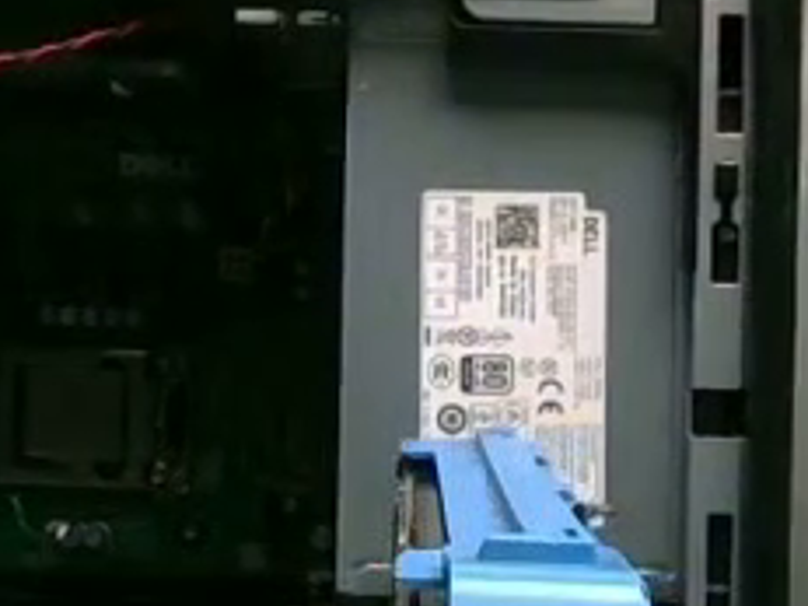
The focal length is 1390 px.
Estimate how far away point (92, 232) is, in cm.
45.7
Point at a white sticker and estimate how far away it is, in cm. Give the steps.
Location: (515, 310)
Edge pixels: (422, 346), (607, 349)
Apparent span = √((607 − 422)² + (349 − 346)²) = 185 px
Real span ≈ 4.3 cm
Depth = focal length × real span ÷ apparent span = 1390 × 4.3 ÷ 185 = 32.3 cm
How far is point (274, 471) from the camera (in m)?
0.459
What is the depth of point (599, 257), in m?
0.319
